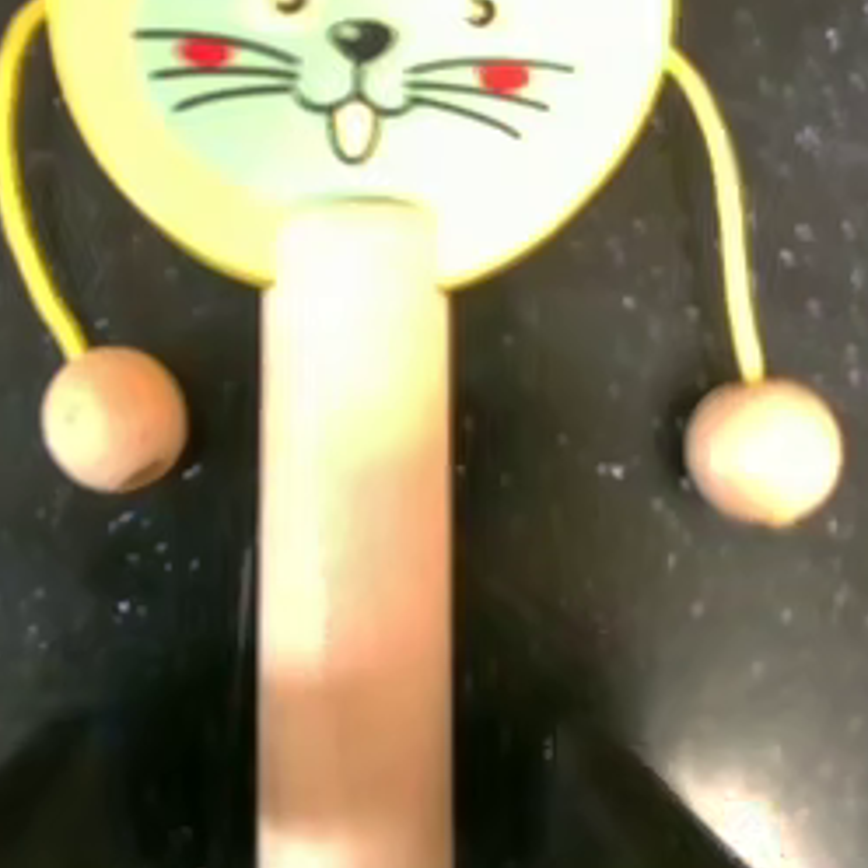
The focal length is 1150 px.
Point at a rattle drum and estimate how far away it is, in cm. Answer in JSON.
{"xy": [362, 36], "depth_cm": 8.2}
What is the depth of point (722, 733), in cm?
10.1
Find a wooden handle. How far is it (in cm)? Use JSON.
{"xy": [358, 544], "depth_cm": 8.2}
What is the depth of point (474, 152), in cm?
8.4
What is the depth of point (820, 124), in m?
0.102
